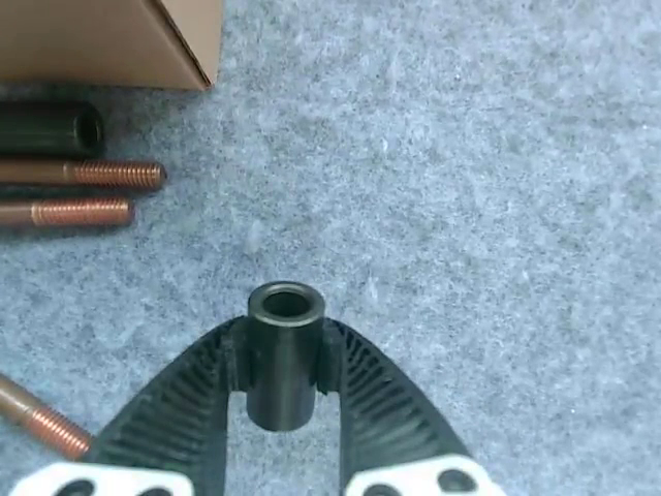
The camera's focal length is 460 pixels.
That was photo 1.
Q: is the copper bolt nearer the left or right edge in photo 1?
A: left
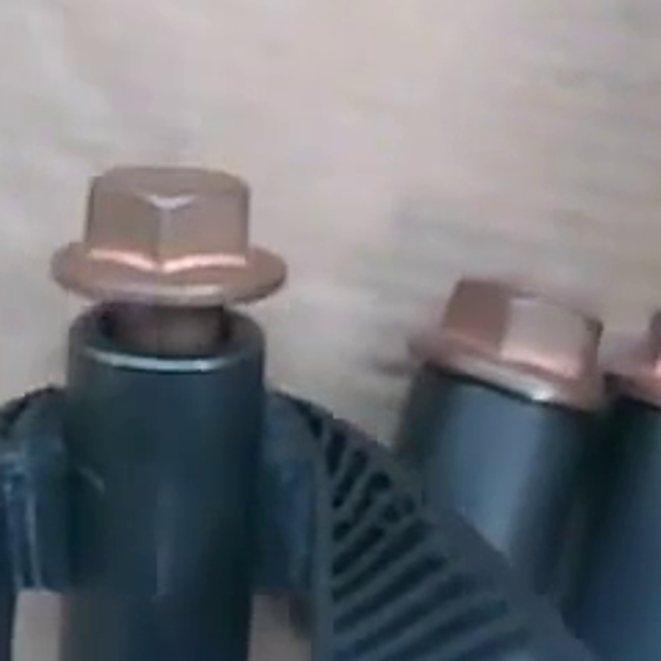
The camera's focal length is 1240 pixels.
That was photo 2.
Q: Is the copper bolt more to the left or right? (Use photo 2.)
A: right
